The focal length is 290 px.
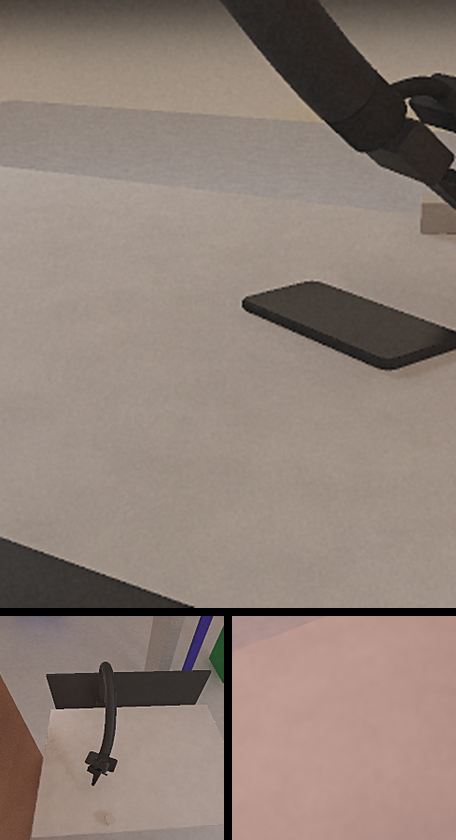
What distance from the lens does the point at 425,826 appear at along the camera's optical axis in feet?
0.460

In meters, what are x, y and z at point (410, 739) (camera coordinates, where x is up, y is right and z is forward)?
(-0.007, 0.039, 0.175)

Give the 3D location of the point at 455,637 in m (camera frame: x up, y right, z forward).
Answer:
(0.075, 0.092, 0.248)

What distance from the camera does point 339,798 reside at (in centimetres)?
14.7

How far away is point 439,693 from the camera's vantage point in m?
0.202

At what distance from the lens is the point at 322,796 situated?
0.147 metres

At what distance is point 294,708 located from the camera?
0.188 meters

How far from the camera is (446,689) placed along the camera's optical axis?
8.07 inches

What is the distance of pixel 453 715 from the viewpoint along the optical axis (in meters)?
0.189

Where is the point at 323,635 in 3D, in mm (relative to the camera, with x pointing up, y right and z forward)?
(80, -18, 247)

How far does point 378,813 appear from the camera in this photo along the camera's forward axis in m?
0.143

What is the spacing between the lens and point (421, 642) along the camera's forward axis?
0.242 metres
